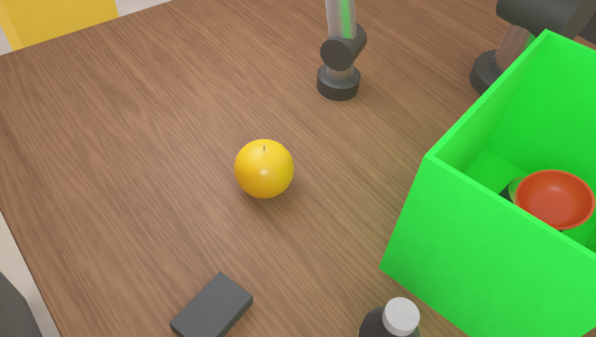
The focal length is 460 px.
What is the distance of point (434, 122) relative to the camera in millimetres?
787

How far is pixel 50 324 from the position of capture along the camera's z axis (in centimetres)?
126.0

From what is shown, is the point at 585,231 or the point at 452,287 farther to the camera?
the point at 585,231

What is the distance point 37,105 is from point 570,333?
31.25 inches

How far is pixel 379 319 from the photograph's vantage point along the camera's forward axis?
1.372 ft

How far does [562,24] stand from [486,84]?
0.158m

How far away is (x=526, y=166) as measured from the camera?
2.348 ft

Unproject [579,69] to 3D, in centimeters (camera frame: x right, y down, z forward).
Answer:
(35.4, -12.5, 58.3)

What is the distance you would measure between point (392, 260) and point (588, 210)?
22.6cm

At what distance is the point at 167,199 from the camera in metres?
0.652

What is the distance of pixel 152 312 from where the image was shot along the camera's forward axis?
54.7cm

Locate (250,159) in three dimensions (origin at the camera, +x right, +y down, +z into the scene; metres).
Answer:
(-0.063, -0.013, 0.614)

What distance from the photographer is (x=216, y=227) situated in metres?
0.627

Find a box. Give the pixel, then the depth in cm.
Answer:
(213, 309), 53.0 cm

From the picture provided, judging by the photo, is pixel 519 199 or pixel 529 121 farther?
pixel 529 121

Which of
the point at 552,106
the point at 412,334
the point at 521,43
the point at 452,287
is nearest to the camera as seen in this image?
the point at 412,334

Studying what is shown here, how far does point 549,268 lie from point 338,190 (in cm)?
32.1

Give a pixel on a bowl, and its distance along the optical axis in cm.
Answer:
[556,199], 55.9 cm

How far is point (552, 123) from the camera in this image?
2.124 feet
